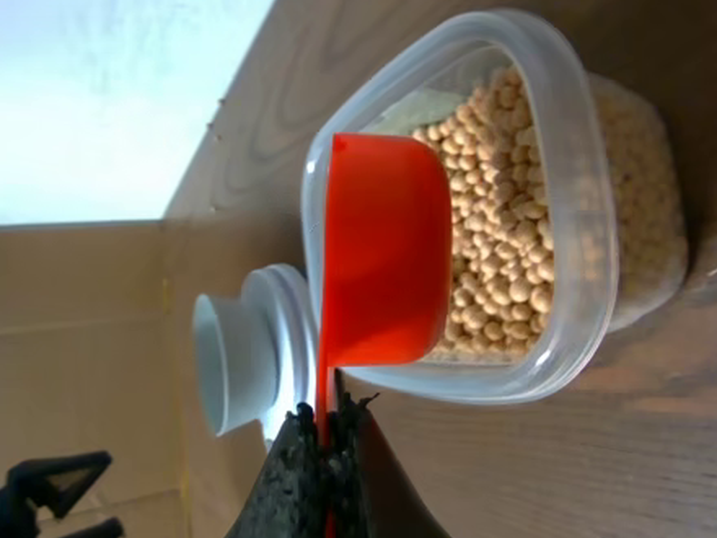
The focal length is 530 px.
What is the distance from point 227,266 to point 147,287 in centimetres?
57.1

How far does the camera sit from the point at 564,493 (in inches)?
9.06

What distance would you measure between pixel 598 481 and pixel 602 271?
0.124 metres

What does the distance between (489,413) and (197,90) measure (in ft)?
1.714

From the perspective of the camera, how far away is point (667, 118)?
182mm

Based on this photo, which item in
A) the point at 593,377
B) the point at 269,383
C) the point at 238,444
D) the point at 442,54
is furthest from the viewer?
the point at 238,444

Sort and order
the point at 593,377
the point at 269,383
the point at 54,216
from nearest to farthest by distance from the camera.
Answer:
1. the point at 593,377
2. the point at 269,383
3. the point at 54,216

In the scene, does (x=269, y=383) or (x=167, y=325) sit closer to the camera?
(x=269, y=383)

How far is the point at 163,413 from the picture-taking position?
114.5cm

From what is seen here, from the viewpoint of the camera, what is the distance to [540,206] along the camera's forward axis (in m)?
0.165

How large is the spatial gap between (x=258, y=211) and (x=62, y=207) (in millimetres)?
666

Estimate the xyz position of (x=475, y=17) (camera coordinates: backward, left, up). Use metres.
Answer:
(-0.151, -0.032, 0.071)

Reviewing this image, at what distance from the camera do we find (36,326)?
105.5cm

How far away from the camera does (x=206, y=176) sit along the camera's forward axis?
76.4 cm

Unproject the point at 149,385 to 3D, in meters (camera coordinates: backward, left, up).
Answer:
(-1.139, 0.465, -0.259)

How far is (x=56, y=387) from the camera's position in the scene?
1058mm

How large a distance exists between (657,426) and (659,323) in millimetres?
37

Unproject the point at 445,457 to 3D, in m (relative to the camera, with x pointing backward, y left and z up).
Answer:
(-0.302, -0.048, -0.106)

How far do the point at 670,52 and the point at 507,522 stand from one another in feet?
0.696

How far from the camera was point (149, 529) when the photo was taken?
110.9 cm

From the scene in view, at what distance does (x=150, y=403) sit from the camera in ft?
3.727

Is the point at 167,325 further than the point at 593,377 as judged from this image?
Yes
